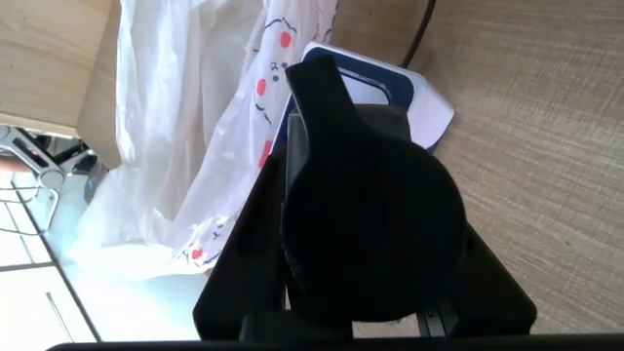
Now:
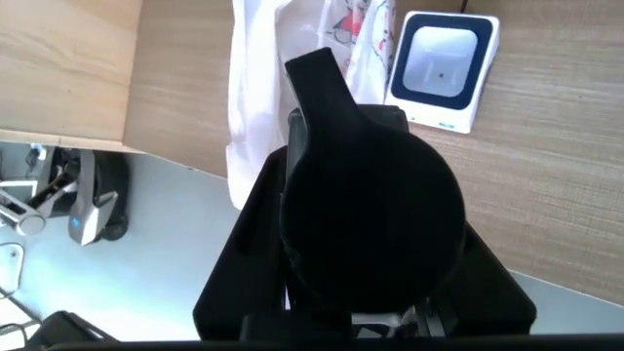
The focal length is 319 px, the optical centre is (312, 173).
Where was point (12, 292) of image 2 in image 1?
[43, 231]
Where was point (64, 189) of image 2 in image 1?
[88, 151]
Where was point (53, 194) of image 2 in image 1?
[78, 153]
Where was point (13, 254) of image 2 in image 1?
[50, 198]
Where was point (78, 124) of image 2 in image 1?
[22, 102]
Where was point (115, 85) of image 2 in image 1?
[74, 67]
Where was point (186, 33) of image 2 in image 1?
hidden
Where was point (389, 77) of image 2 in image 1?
[274, 135]
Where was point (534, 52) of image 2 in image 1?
[514, 143]
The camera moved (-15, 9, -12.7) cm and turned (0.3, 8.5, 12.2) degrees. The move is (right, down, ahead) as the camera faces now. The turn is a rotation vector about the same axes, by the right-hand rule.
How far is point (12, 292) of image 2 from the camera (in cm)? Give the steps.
Same point in image 1: (43, 231)
Lens distortion: small
Without the rotation = (43, 231) rotated by (-0.3, -8.5, -12.2) degrees = (-28, 311)
Shift in x = -28 − 12 = -40 px
Pixels from centre = -28 − 312 = -340 px
Depth = (focal length × move right − pixels from centre × move ahead) ÷ shift = (319 × (-15) − (-340) × (-12.7)) ÷ (-40) = (-4785 − 4318) ÷ (-40) = -9103 ÷ (-40) = 227.6 cm
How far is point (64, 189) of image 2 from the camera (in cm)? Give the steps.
Same point in image 1: (88, 151)
Lens distortion: small
Without the rotation = (88, 151) rotated by (-0.3, -8.5, -12.2) degrees = (9, 209)
Shift in x = 9 − 64 = -55 px
Pixels from centre = 9 − 312 = -303 px
Depth = (focal length × move right − pixels from centre × move ahead) ÷ shift = (319 × (-15) − (-303) × (-12.7)) ÷ (-55) = (-4785 − 3848.1) ÷ (-55) = -8633.1 ÷ (-55) = 157.0 cm
